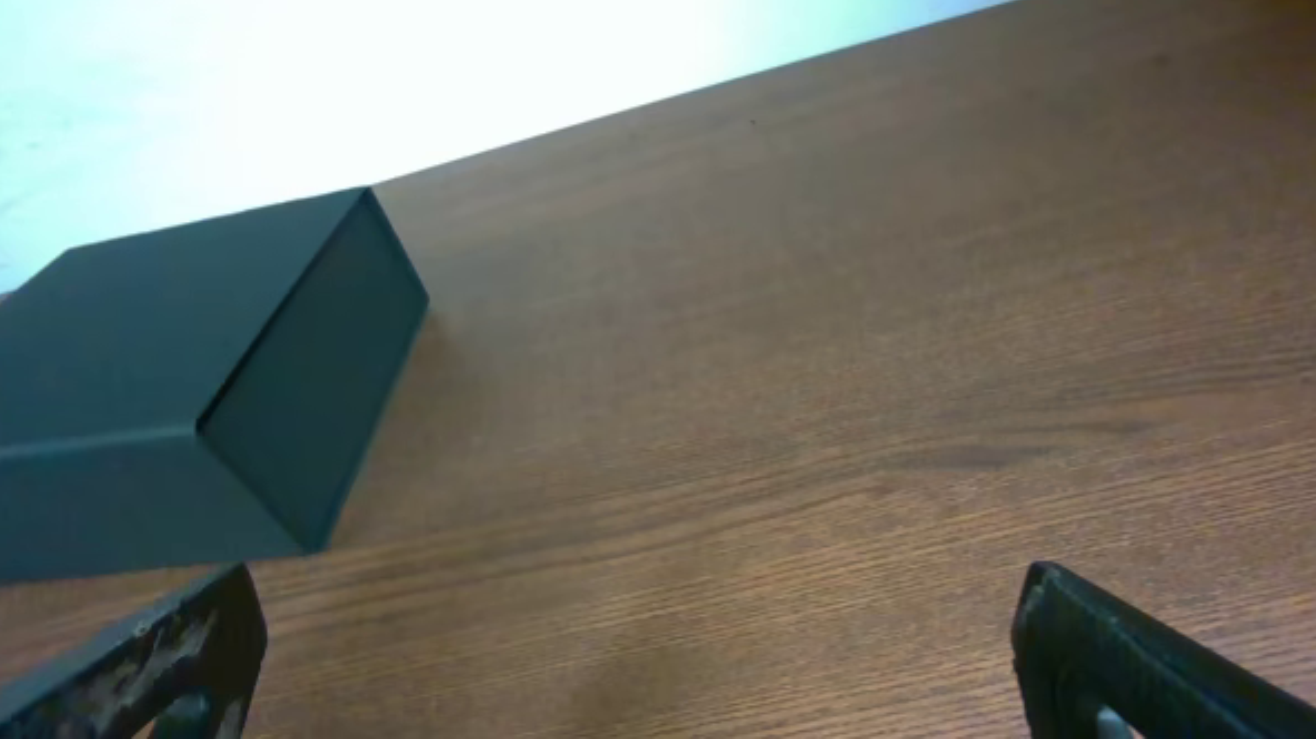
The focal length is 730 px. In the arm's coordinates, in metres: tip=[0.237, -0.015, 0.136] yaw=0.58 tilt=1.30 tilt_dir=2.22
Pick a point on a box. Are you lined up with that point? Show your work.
Box: at (165, 386)
Where the gripper would land if lowered vertically: below the image
Offset right in the image ≈ -0.211 m
Offset up in the image ≈ 0.152 m
Image right, in the arm's axes = (cos(yaw), sin(yaw)) = (cos(0.58), sin(0.58)) = (0.836, 0.548)
Image up, in the arm's axes = (-sin(yaw), cos(yaw)) = (-0.548, 0.836)
Move = offset right · image right + offset up · image up = -0.211 · (0.836, 0.548) + 0.152 · (-0.548, 0.836) = (-0.260, 0.011) m
Target = tip + move = (0.237, -0.015) + (-0.260, 0.011) = (-0.023, -0.004) m
Length of the move = √((-0.260)² + 0.011²) = 0.260 m
Lined up (within 0.02 m)? 0.260 ≥ 0.02, so no
